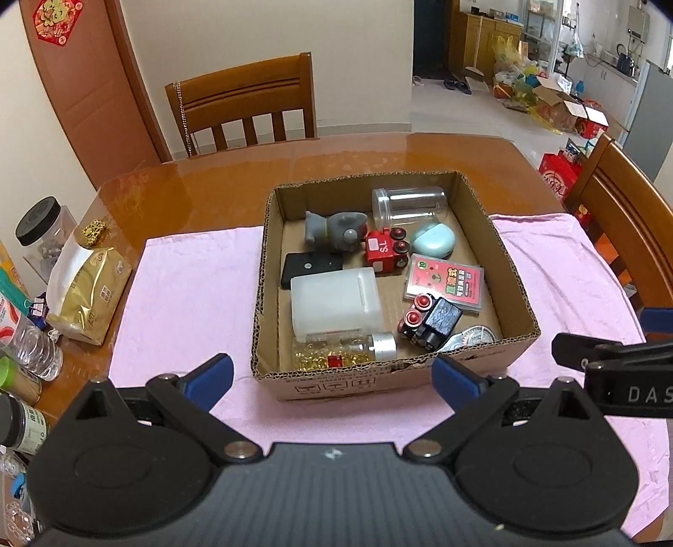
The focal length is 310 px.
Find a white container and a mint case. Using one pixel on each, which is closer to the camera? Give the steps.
White container: pixel (336, 303), depth: about 28.5 cm
Mint case: pixel (433, 240), depth: about 35.1 cm
Depths: 28.5 < 35.1
Answer: white container
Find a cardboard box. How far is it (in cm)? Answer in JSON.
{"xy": [510, 270], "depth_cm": 27.7}
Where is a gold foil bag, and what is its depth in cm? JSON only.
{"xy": [84, 290], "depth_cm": 31.8}
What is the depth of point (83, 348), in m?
0.332
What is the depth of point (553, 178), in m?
1.292
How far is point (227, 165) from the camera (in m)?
0.545
